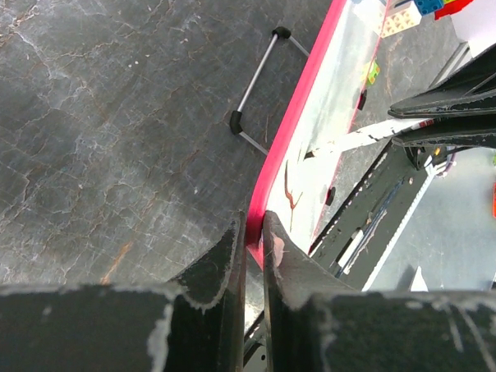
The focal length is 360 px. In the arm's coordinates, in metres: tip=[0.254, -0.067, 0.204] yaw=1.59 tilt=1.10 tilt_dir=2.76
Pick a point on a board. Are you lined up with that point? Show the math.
Board: pixel (298, 138)
Spot straight below the gripper: (118, 213)
Gap right in the image ≈ 0.018 m
Gap up in the image ≈ 0.036 m
Image right, in the arm's axes = (cos(yaw), sin(yaw)) = (cos(1.59), sin(1.59)) = (-0.019, 1.000)
Image up, in the arm's axes = (-sin(yaw), cos(yaw)) = (-1.000, -0.019)
Move = gap right × image right + gap up × image up = 0.018 × (-0.019, 1.000) + 0.036 × (-1.000, -0.019) = (-0.036, 0.017) m
Target = tip + move = (0.254, -0.067) + (-0.036, 0.017) = (0.218, -0.050) m
Length of the move = √((-0.036)² + 0.017²) = 0.040 m
Lined up (within 0.02 m)? 0.040 ≥ 0.02, so no
